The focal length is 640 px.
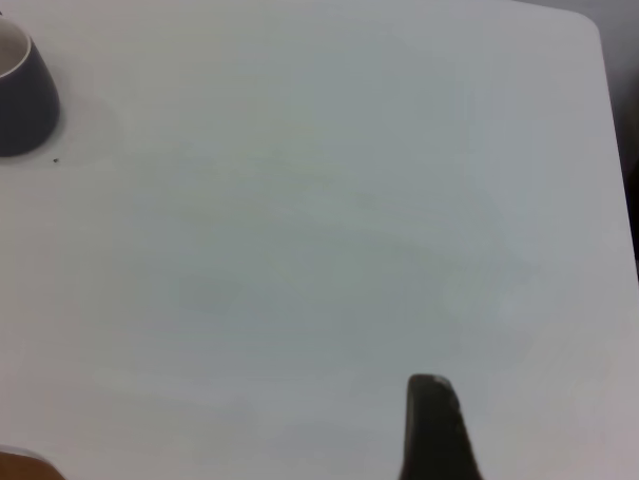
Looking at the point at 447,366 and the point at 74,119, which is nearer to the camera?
the point at 447,366

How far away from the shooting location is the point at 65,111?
570 mm

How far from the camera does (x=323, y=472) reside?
44.7 centimetres

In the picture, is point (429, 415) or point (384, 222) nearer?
point (429, 415)

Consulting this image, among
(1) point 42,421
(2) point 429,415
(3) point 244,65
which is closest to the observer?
(2) point 429,415

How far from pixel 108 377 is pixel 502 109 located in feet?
1.42

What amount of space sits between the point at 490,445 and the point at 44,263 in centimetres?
36.3

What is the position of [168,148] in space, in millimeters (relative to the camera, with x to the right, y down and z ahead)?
(-133, -81, 563)

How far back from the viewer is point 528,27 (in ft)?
2.26

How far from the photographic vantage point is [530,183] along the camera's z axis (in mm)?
589

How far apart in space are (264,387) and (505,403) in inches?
7.14

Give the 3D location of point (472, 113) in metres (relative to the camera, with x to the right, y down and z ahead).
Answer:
(0.147, -0.122, 0.623)

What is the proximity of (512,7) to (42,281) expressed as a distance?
21.56 inches

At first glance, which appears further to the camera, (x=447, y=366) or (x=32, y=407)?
(x=447, y=366)

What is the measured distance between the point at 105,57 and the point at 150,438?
0.36 metres

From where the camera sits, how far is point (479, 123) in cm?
61.7

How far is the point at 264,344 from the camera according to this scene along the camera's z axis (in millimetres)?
486

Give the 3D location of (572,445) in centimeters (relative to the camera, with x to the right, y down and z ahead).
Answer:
(18.5, 15.1, 47.7)

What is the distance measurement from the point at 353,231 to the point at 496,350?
0.15m

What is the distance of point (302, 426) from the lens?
0.46 meters

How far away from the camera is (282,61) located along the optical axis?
0.63 meters

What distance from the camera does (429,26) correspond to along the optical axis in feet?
2.21

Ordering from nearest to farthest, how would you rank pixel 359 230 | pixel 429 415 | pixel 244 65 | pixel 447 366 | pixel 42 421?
pixel 429 415 → pixel 42 421 → pixel 447 366 → pixel 359 230 → pixel 244 65
